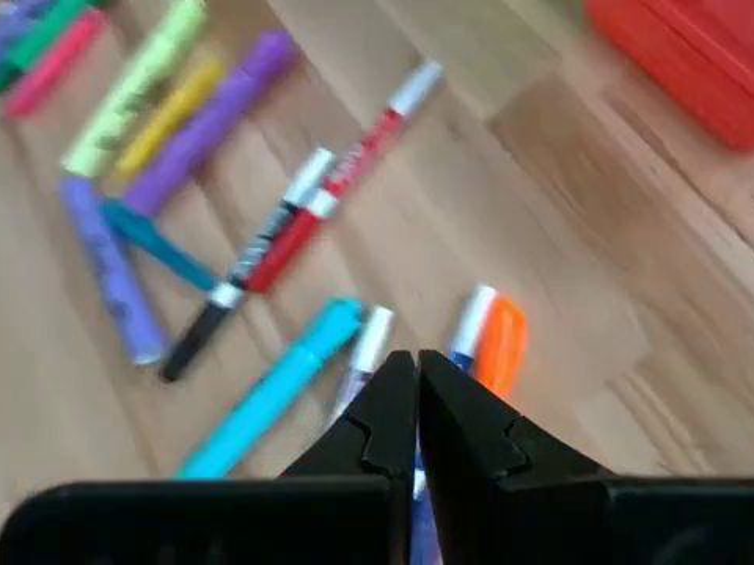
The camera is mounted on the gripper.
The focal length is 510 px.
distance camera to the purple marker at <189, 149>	0.26 metres
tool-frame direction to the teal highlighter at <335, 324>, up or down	down
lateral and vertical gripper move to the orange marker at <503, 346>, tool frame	0.04 metres to the right, then 0.04 metres down
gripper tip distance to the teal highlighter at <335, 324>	0.12 metres
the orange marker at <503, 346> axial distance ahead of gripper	0.09 metres
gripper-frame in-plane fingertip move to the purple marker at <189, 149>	0.10 metres to the left, then 0.03 metres up
